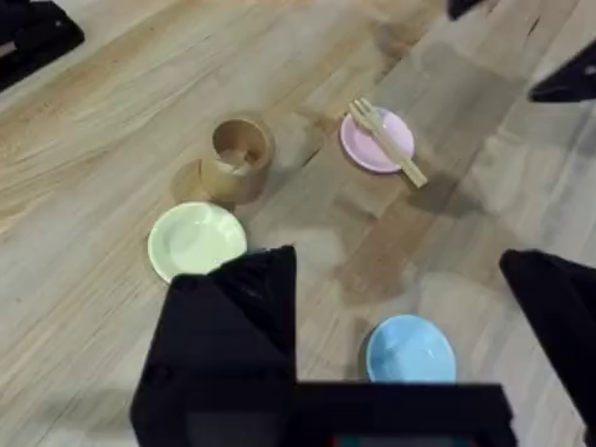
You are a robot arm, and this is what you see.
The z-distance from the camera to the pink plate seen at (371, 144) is 18.4 inches.
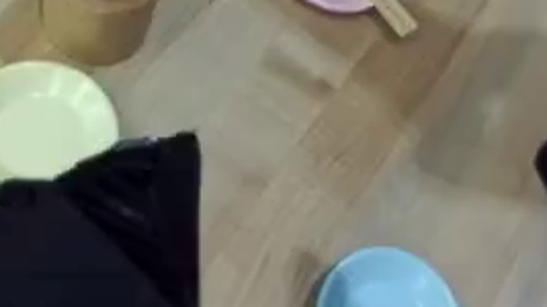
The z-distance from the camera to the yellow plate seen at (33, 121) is 14.7 inches.
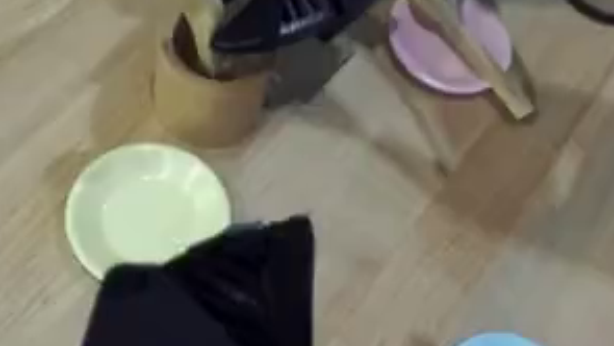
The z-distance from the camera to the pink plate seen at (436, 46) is 18.4 inches.
